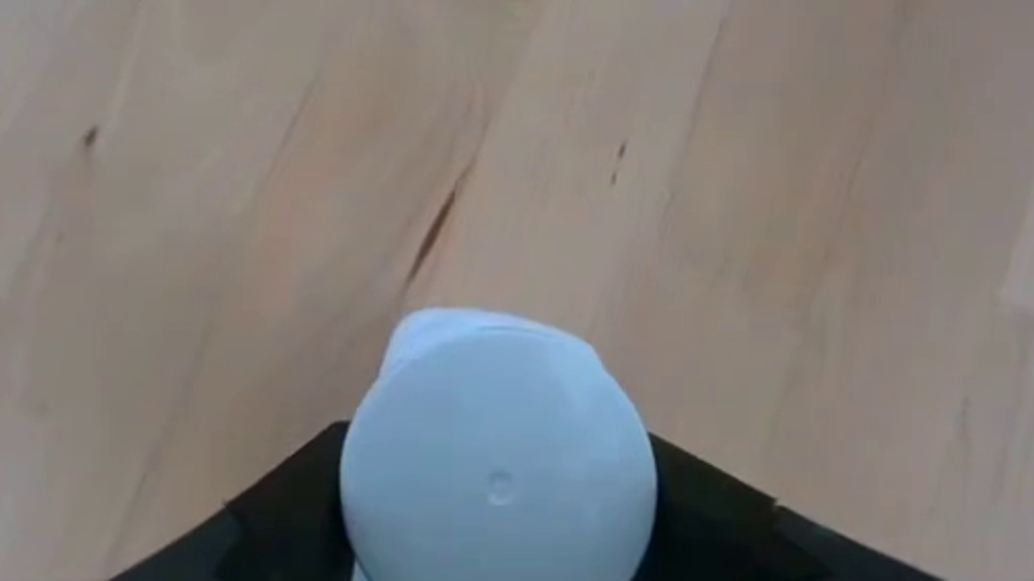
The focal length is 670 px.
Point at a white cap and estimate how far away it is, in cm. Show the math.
Position in the image: (500, 480)
Edge pixels: (347, 437), (649, 530)
Apparent size = √((649 − 347)² + (530 − 437)²) = 316 px
Physical size ≈ 3.9 cm
Depth = focal length × physical size ÷ apparent size = 670 × 3.9 ÷ 316 = 8.3 cm
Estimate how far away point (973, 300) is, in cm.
17.5
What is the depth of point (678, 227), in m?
0.172
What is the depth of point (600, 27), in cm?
17.5
